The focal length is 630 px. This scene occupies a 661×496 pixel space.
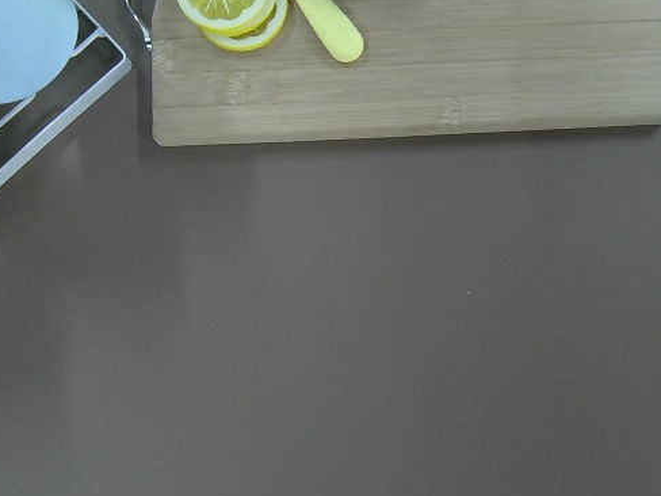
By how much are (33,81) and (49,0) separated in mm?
40

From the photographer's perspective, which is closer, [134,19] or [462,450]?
[462,450]

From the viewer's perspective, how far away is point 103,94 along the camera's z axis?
1.340 feet

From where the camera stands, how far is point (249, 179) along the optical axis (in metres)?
0.403

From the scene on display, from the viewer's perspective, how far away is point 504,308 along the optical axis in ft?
1.298

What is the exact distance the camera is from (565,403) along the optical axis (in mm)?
389

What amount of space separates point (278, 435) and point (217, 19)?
0.838 ft

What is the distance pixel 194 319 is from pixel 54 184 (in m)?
0.124

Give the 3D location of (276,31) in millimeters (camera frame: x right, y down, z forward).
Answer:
(-33, -135, 393)

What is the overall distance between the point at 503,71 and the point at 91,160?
0.880 ft

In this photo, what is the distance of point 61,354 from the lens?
0.388 m

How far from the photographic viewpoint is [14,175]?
15.79 inches

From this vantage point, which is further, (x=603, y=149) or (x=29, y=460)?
(x=603, y=149)

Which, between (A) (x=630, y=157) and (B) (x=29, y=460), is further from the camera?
(A) (x=630, y=157)

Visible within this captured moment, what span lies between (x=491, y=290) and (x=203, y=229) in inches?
7.29

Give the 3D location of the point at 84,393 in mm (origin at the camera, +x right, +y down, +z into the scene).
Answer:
(-151, 89, 385)

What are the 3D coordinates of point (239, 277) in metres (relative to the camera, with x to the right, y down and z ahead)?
(-0.057, 0.018, 0.395)

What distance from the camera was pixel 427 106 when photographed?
395 mm

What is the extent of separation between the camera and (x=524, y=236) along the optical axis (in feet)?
1.316

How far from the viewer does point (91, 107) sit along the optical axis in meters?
0.407

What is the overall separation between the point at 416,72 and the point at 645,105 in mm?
146
